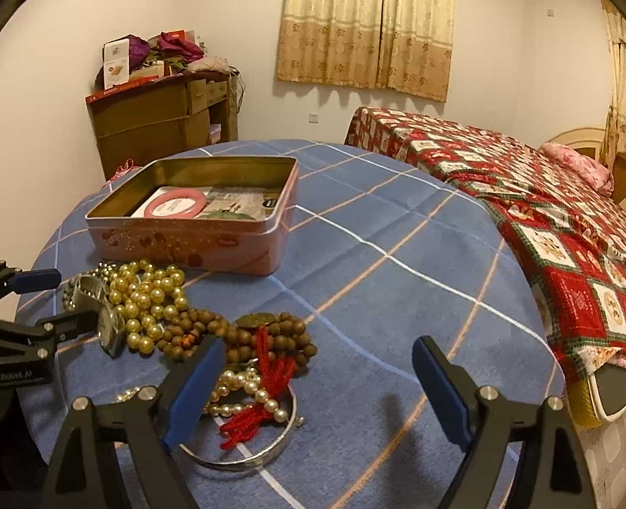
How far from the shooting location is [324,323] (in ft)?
0.555

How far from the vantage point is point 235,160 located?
0.298m

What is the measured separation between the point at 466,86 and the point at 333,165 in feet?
8.248

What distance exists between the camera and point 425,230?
0.853 ft

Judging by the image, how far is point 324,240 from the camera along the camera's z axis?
244 millimetres

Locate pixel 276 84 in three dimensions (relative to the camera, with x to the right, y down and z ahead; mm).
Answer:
(-310, -1452, 1909)

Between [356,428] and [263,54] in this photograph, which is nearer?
[356,428]

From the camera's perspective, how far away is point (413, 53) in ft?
5.393

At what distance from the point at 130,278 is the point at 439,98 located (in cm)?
261.2

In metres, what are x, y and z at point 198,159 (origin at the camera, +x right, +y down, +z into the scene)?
(-0.145, -0.121, 0.297)

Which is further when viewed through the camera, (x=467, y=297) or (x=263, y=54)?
(x=263, y=54)

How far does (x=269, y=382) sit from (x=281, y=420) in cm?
2.0

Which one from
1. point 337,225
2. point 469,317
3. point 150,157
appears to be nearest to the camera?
point 469,317

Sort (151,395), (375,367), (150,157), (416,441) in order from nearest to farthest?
1. (151,395)
2. (416,441)
3. (375,367)
4. (150,157)

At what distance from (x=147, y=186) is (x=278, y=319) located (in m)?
0.272

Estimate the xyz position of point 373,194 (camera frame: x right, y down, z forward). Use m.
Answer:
(0.077, -0.077, 0.326)

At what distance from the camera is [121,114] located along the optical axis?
919 mm

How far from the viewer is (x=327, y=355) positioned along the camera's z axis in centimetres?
14.9

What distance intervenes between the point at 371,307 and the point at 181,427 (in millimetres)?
146

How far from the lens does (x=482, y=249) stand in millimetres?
230

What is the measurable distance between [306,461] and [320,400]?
0.036 meters

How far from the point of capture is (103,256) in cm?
20.6

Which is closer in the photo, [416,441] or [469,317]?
[416,441]
